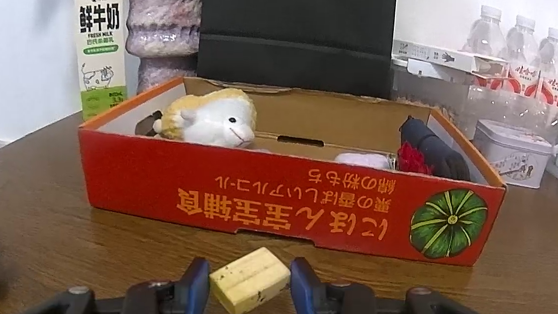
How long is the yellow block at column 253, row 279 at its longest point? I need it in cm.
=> ~3.1 centimeters
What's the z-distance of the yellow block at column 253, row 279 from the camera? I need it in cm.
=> ~14.4 centimeters
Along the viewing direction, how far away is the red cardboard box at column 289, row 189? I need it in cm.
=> ~25.0 centimeters
